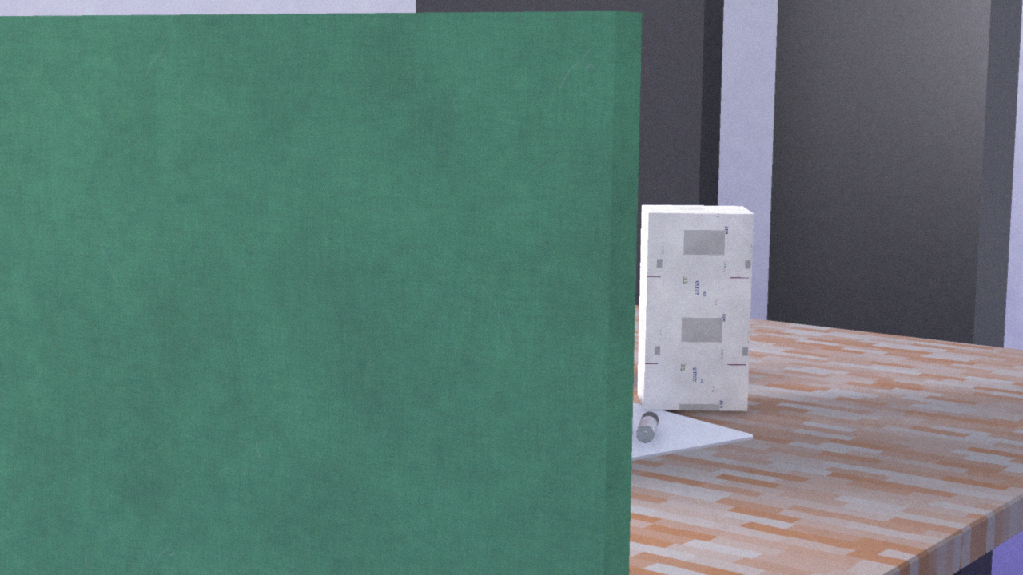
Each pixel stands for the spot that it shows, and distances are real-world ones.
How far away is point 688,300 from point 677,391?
78mm

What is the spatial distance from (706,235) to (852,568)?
1.479ft

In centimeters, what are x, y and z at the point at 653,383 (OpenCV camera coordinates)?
(11.9, 8.1, 138.5)

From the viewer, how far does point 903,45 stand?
9.434 feet

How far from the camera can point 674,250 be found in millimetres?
1369

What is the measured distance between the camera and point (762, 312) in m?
5.447

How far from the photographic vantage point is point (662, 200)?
9.854 feet

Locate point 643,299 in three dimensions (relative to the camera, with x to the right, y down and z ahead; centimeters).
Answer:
(11.2, 1.1, 139.9)

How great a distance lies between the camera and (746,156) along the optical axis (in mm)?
5352

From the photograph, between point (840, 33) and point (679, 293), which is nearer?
point (679, 293)

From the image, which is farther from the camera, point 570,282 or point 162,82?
point 162,82

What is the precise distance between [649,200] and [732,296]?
5.434ft

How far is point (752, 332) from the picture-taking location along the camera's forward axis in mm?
1808

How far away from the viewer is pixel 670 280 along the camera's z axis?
4.503ft

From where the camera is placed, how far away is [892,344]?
1.742 m

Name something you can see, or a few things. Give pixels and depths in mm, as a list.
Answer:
- battery [647,427]: 1267 mm

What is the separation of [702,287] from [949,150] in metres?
1.606

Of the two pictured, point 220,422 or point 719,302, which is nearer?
point 220,422
